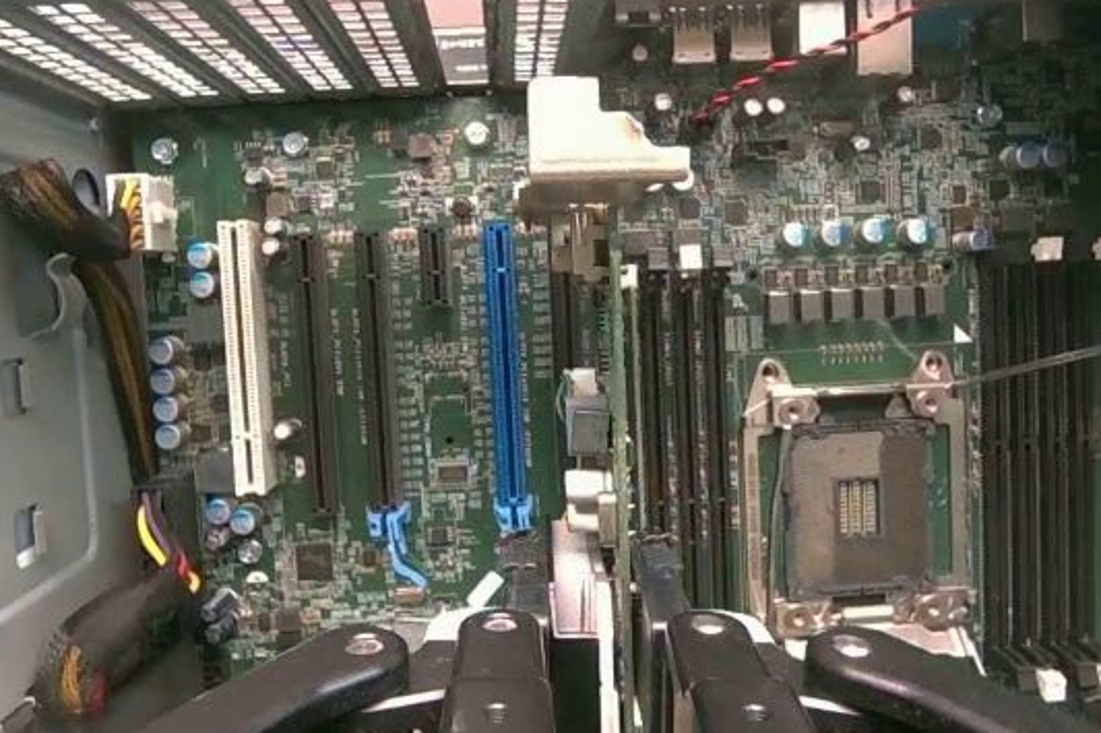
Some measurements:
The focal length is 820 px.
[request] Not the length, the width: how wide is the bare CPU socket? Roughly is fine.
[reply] about 5cm
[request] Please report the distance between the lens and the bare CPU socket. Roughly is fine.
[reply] about 27cm
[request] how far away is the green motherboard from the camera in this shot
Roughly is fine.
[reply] about 27cm
